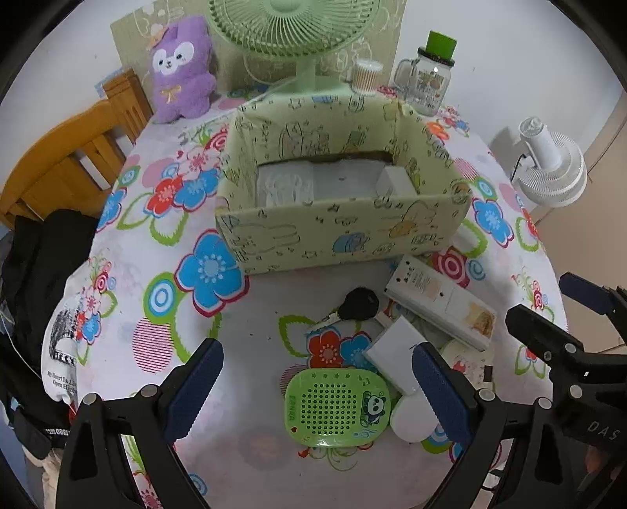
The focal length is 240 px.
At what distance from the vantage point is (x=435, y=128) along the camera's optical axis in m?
0.354

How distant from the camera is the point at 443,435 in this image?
0.564 feet

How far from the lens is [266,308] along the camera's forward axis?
218mm

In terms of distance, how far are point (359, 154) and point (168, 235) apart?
0.850 ft

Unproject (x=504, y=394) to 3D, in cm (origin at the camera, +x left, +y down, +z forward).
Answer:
(-21.4, 13.8, 18.4)

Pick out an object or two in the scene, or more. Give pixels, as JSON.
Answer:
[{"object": "wooden chair", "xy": [75, 157]}]

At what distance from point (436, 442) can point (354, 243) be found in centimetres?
20.9

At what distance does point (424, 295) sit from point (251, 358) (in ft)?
0.546

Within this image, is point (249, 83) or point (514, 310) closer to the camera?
point (514, 310)

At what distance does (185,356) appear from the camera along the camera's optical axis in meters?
0.195

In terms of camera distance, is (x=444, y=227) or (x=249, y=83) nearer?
(x=444, y=227)

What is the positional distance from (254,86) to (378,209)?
0.468m

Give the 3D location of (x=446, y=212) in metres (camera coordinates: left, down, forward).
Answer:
(-0.102, -0.047, 0.163)

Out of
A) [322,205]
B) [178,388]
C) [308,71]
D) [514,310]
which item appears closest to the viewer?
[178,388]

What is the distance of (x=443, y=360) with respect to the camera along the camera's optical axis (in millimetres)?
88

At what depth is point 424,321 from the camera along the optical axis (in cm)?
21.7

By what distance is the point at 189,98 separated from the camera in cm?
30.4

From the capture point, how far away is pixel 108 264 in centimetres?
22.7
